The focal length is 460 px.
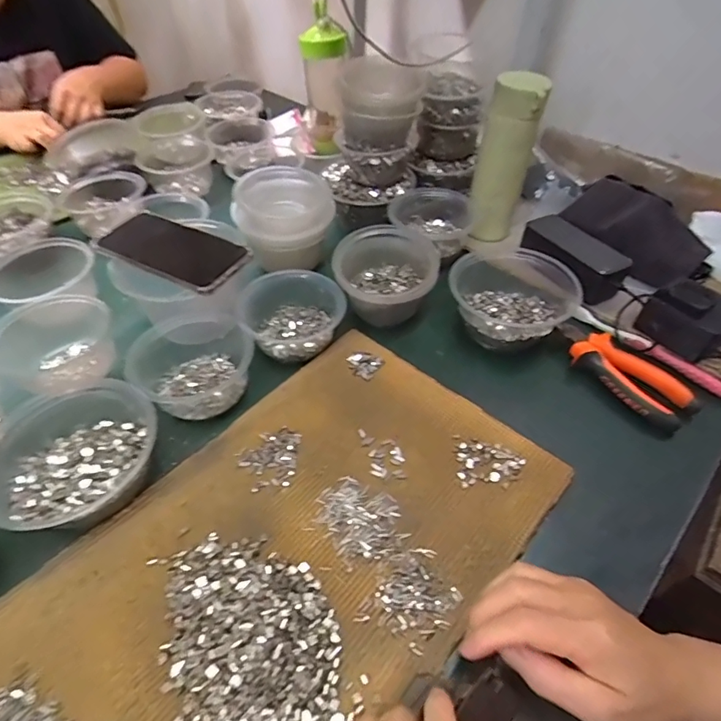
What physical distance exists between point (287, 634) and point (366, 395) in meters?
0.221

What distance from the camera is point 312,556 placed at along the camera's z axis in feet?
1.175

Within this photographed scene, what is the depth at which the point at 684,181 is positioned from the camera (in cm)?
58.0

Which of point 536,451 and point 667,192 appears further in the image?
point 667,192

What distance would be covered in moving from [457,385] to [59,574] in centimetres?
40.3

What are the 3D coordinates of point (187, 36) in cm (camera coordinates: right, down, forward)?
(-48.0, -90.2, 128.0)

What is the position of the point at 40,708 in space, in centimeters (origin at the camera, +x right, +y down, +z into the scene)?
(-20.5, 22.2, 29.4)

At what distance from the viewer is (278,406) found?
0.457 metres

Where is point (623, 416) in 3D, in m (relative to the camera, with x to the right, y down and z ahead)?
(0.259, 0.055, 0.454)

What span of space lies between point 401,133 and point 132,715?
2.084 ft

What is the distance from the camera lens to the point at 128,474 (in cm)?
38.0

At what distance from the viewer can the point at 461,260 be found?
0.541 metres

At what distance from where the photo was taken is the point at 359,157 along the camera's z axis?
0.601m

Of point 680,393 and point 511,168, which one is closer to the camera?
point 680,393

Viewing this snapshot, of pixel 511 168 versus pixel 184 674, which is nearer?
pixel 184 674

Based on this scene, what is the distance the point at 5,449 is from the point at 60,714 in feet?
0.664

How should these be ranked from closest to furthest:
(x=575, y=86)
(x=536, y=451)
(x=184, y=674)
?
(x=184, y=674) → (x=536, y=451) → (x=575, y=86)

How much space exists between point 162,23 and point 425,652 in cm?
165.9

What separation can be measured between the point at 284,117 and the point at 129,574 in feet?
2.592

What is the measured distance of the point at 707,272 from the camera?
21.35 inches

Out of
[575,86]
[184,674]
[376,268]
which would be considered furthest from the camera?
[575,86]

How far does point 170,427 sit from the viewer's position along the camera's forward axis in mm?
455

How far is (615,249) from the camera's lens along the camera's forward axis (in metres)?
0.540
